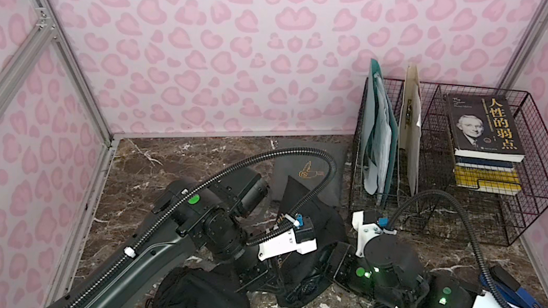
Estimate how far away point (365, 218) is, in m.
0.707
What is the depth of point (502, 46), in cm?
104.1
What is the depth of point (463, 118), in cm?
96.0
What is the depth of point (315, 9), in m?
0.974
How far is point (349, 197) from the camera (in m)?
1.067
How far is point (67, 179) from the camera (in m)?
1.075
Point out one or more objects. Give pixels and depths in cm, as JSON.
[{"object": "green file folder", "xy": [381, 162], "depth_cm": 91.9}, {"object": "yellow striped book", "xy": [502, 174], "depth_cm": 95.3}, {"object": "black portrait book", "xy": [483, 125], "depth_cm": 94.0}, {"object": "black wire file rack", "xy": [453, 147], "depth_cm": 89.4}]
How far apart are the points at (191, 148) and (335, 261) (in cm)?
68.6
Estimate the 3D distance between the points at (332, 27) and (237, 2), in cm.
25.0
